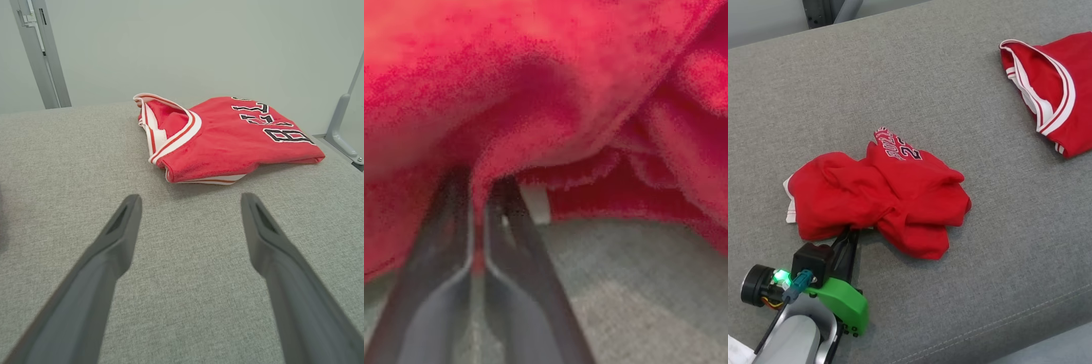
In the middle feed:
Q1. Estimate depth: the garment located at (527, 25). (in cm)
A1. The garment located at (527, 25) sits about 7.6 centimetres away.

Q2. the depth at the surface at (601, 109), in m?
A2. It's roughly 0.088 metres from the lens.

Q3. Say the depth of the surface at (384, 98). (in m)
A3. It's roughly 0.073 metres from the lens.

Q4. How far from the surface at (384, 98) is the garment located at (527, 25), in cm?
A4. Just about 2.3 centimetres.

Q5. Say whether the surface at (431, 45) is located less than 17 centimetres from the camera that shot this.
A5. Yes.

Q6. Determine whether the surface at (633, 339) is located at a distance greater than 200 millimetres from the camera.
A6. No.

